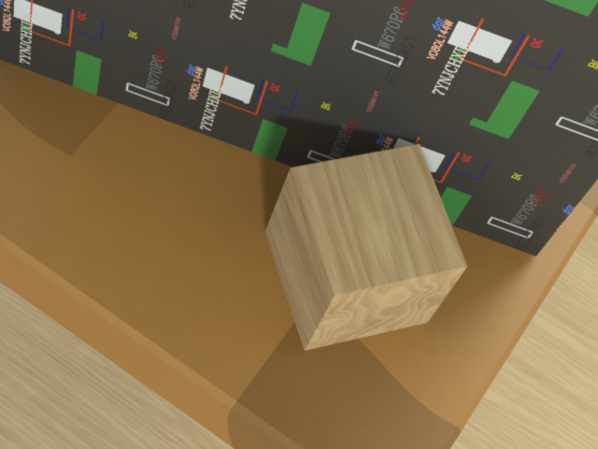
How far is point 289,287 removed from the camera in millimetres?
421

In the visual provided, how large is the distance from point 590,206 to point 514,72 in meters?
0.102

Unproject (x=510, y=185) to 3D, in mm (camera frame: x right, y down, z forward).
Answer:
(63, -12, 419)

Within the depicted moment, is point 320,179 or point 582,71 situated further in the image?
point 320,179

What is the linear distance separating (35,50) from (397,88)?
11.6 cm

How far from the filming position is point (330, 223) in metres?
0.393

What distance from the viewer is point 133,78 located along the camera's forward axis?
0.429 metres

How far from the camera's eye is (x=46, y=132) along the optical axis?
0.435 m

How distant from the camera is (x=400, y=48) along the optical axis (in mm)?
380

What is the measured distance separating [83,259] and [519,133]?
133 millimetres

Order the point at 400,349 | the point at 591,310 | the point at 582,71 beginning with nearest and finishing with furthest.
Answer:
the point at 582,71, the point at 400,349, the point at 591,310

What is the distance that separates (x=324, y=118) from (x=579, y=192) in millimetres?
78

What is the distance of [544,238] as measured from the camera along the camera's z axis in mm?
438

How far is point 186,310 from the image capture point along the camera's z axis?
0.417 metres

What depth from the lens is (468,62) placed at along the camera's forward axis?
1.235 ft

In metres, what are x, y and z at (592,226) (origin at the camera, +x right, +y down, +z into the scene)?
(0.265, 0.002, 1.271)

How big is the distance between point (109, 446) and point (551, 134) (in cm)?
75.5

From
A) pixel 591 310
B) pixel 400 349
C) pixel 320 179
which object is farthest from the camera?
pixel 591 310

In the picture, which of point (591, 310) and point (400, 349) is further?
point (591, 310)

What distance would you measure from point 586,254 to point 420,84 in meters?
0.895

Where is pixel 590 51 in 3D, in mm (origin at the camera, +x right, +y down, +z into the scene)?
(74, -44, 359)

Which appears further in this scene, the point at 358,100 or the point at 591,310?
the point at 591,310

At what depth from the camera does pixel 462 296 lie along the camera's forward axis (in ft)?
1.436
